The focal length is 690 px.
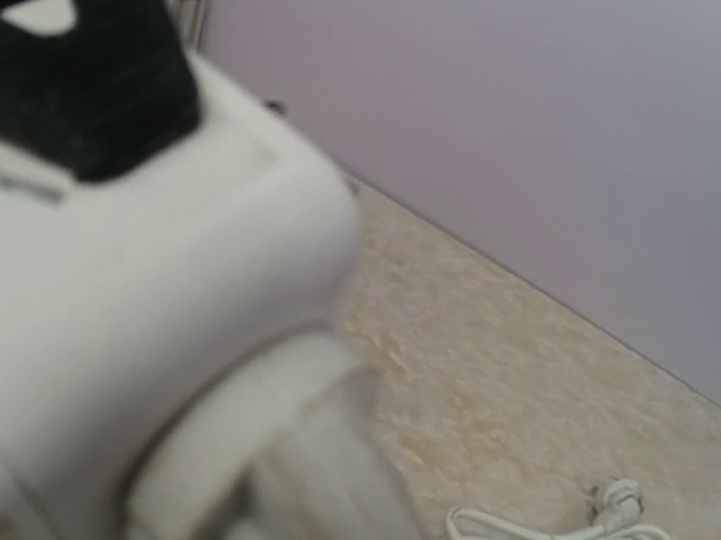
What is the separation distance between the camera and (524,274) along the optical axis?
0.68 m

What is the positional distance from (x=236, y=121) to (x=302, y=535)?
40mm

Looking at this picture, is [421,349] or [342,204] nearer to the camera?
[342,204]

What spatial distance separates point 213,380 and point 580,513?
0.46 metres

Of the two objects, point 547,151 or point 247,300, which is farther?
point 547,151

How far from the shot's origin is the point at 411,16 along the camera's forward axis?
0.66 meters

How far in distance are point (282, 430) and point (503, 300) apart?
1.965 ft

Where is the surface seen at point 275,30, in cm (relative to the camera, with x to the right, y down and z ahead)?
(-9.7, -27.6, 76.1)

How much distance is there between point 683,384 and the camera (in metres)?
0.62

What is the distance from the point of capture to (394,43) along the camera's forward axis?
682mm

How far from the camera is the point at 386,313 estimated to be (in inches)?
22.56

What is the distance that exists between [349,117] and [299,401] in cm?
70.4

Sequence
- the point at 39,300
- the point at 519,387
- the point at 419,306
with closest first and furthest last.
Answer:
1. the point at 39,300
2. the point at 519,387
3. the point at 419,306

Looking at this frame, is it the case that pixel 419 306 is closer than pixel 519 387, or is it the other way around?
pixel 519 387

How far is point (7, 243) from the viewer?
0.05m

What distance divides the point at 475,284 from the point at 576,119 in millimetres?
180

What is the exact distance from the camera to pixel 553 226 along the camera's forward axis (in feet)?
2.13

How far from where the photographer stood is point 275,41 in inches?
30.18

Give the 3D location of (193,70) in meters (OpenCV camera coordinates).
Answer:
(-0.016, -0.019, 0.064)

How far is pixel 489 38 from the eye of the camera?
24.57 inches

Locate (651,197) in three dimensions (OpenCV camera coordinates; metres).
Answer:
(0.259, -0.064, 0.586)

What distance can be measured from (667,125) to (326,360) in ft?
1.89

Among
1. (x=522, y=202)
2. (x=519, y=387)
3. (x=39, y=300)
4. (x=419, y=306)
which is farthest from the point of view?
(x=522, y=202)
